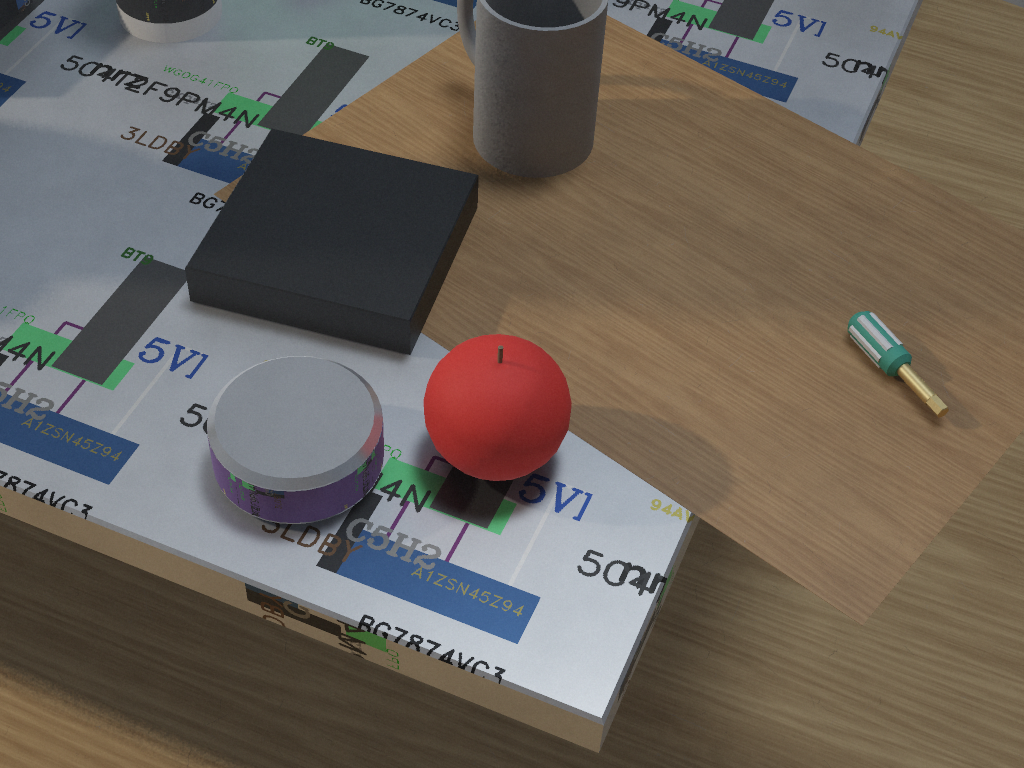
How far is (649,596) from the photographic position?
0.73 meters

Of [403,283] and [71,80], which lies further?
[71,80]

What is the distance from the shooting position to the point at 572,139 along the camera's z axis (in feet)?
2.98

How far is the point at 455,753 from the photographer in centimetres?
133.5

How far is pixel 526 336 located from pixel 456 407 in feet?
0.39

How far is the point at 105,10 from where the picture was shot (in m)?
1.01

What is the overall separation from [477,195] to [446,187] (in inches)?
1.03

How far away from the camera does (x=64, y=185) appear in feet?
2.96

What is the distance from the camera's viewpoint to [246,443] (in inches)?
29.00

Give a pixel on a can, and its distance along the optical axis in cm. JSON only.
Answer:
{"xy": [296, 439], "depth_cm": 73.9}

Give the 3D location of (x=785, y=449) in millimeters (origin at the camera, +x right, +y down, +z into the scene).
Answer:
(140, 34, 793)

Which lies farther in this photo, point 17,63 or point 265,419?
point 17,63

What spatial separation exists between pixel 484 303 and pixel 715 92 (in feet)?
0.79

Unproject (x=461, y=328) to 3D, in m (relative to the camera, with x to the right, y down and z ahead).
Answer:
(-0.027, -0.030, 0.839)

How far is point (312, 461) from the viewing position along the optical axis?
0.73m

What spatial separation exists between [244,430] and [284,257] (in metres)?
0.13

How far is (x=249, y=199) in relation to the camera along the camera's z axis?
2.824ft

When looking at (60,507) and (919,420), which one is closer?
(60,507)
